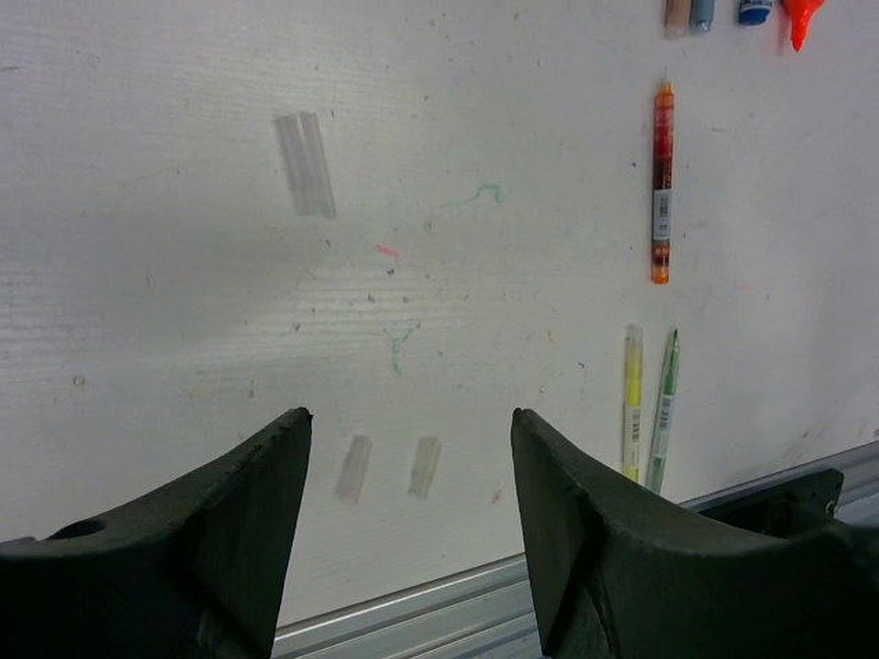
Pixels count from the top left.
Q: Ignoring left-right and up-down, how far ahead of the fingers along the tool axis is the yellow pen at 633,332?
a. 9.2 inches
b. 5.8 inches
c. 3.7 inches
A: b
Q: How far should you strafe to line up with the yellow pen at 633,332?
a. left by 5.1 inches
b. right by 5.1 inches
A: b
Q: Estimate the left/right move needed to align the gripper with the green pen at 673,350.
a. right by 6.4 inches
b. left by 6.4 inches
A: a
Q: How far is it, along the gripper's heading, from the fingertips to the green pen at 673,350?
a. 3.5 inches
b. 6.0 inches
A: b
